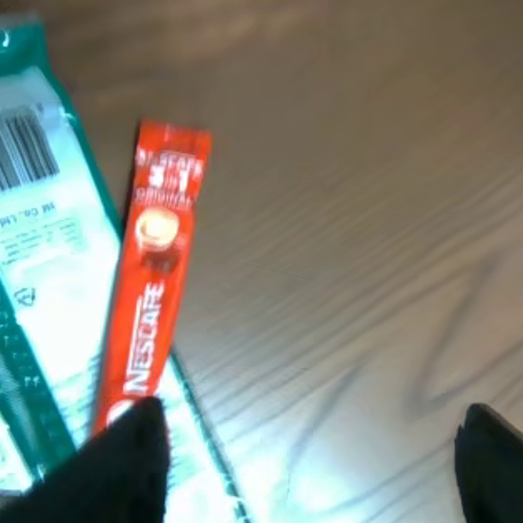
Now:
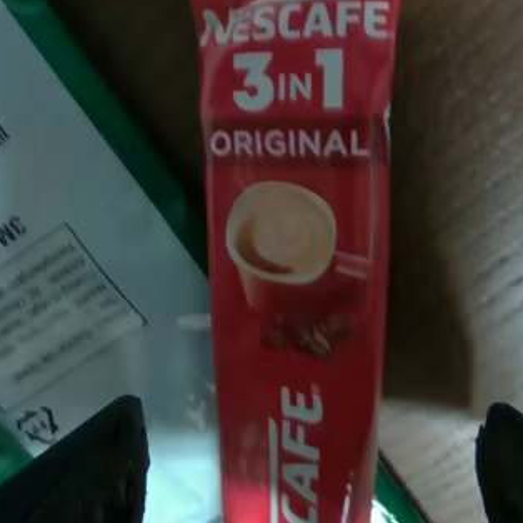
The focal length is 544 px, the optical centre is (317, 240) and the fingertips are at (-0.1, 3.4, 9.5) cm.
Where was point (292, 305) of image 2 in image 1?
[156, 254]
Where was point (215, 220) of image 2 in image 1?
[132, 218]
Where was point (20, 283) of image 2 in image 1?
[44, 228]
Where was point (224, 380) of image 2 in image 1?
[123, 278]
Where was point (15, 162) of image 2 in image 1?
[60, 182]
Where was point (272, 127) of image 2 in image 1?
[161, 190]
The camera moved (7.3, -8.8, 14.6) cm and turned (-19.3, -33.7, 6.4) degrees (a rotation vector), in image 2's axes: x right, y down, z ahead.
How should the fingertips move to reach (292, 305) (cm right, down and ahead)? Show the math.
Same point in image 1: (156, 254)
Lens distortion: small
Without the rotation = (156, 254) rotated by (19.3, 33.7, -6.4) degrees = (480, 59)
Shift in y = 59 − 305 = -246 px
Pixels from centre = 59 − 240 = -181 px
Depth = (focal length × move down − pixels from centre × move ahead) ÷ shift = (544 × (-8.8) − (-181) × 14.6) ÷ (-246) = (-4787.2 − (-2642.6)) ÷ (-246) = -2144.6 ÷ (-246) = 8.7 cm
Right of the camera = (x − centre x) × depth ÷ focal length = (292 − 317) × 8.7 ÷ 544 = -0.4 cm
Down from the camera = (y − centre y) × depth ÷ focal length = (305 − 240) × 8.7 ÷ 544 = 1.0 cm
Offset = (right, down, depth) − fingertips = (-0.4, 1.0, 8.7) − (-0.1, 3.4, 9.5) = (-0.3, -2.4, -0.8) cm
Between the fingers? no
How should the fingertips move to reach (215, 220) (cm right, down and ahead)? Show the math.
Same point in image 1: (132, 218)
Lens distortion: small
Without the rotation = (132, 218) rotated by (19.3, 33.7, -6.4) degrees = (451, 26)
Shift in x = 451 − 215 = 236 px
Pixels from centre = 451 − 317 = 134 px
Depth = (focal length × move right − pixels from centre × move ahead) ÷ shift = (544 × 7.3 − 134 × 14.6) ÷ 236 = (3971.2 − 1956.4) ÷ 236 = 2014.8 ÷ 236 = 8.5 cm
Right of the camera = (x − centre x) × depth ÷ focal length = (215 − 317) × 8.5 ÷ 544 = -1.6 cm
Down from the camera = (y − centre y) × depth ÷ focal length = (220 − 240) × 8.5 ÷ 544 = -0.3 cm
Offset = (right, down, depth) − fingertips = (-1.6, -0.3, 8.5) − (-0.1, 3.4, 9.5) = (-1.5, -3.7, -1.0) cm
Between the fingers? no
